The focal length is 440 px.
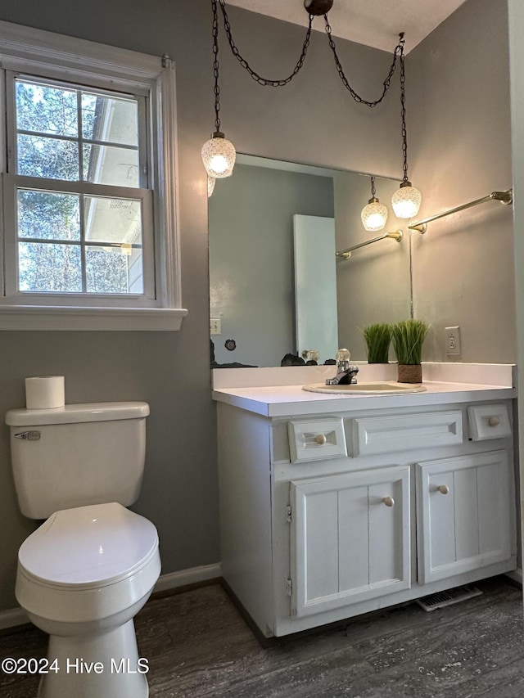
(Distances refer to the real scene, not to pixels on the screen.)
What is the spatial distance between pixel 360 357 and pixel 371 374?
3.8 inches

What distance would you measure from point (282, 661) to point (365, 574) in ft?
1.16

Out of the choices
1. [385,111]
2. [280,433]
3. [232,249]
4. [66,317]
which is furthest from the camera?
[385,111]

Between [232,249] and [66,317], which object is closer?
[66,317]

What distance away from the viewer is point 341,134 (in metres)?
2.04

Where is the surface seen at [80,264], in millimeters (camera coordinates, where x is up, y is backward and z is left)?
(317, -1640, 681)

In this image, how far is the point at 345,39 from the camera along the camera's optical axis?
6.69 feet

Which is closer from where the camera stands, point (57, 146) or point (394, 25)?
point (57, 146)

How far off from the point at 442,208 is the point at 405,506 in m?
1.36

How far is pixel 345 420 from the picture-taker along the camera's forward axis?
1.38 metres

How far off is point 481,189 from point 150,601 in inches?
82.7

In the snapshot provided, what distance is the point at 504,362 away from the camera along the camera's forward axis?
1727 mm

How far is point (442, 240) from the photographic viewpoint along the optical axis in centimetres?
202

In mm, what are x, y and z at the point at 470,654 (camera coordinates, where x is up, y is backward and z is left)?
(-920, -1314, -628)

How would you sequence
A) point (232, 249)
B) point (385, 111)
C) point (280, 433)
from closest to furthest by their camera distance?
point (280, 433) < point (232, 249) < point (385, 111)

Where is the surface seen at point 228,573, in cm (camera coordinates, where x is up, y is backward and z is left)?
(-87, -168, 13)

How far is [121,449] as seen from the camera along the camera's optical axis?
148 cm

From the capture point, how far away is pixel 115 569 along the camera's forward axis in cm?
101

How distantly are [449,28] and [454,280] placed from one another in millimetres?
1121

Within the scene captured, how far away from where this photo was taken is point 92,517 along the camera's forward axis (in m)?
1.31

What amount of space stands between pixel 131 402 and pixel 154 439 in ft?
0.57

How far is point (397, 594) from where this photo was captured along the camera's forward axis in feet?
4.78
